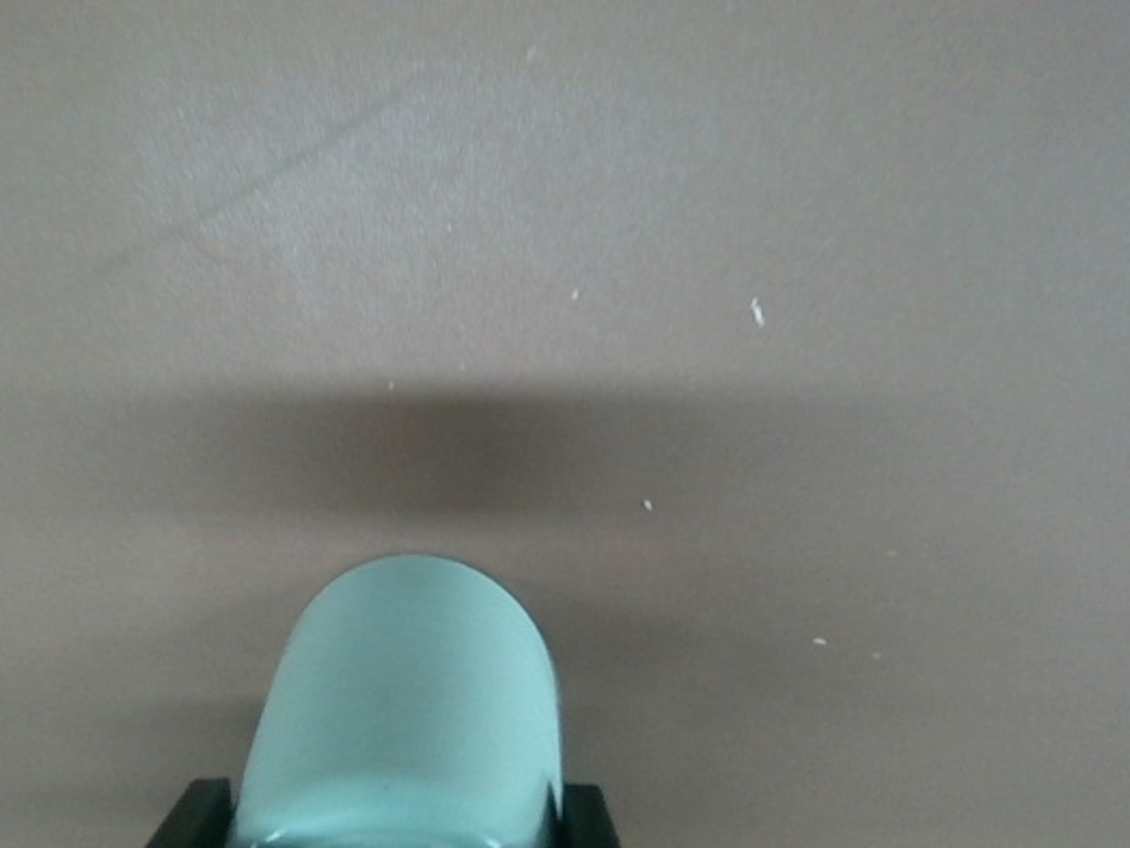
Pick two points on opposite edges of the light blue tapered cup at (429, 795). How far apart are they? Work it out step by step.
Real size ≈ 5.4 cm
Endpoints: (240, 795), (559, 795)
Size in pixels = 559 − 240 = 319 px
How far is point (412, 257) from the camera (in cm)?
18.1
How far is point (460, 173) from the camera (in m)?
0.177
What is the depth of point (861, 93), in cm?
17.3
